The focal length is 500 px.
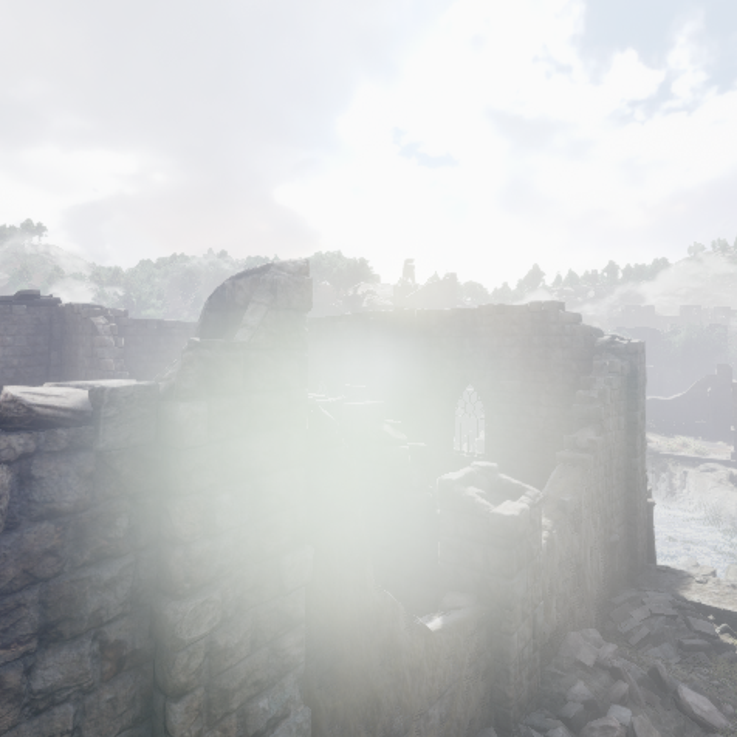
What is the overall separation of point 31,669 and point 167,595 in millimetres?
844

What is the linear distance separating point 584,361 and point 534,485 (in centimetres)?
478

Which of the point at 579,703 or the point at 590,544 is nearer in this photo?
the point at 579,703

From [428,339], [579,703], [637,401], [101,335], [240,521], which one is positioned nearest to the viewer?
[240,521]

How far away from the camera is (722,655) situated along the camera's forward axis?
1201 centimetres

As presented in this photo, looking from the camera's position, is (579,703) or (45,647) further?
(579,703)

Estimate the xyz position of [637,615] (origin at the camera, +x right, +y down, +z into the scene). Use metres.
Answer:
(7.02, 6.38, 13.18)

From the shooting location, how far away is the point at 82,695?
3680 millimetres

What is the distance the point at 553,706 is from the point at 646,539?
9342 millimetres

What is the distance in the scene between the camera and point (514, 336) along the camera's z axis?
1818 centimetres

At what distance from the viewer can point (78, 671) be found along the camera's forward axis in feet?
12.0

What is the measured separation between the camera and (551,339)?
17.3m

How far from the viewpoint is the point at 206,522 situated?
3.99 metres

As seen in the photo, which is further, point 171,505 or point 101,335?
point 101,335

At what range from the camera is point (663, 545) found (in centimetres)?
2671

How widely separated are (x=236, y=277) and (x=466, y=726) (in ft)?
23.5

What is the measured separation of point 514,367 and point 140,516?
16101 millimetres

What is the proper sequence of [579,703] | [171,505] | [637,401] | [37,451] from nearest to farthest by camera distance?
[37,451] < [171,505] < [579,703] < [637,401]

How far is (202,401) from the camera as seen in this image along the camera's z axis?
3893mm

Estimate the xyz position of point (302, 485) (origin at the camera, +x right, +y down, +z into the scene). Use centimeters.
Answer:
(-60, 108, 477)

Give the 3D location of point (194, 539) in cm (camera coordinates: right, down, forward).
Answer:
(-129, 127, 392)

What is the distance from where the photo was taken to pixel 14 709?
11.1 feet

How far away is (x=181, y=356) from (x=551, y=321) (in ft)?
51.6
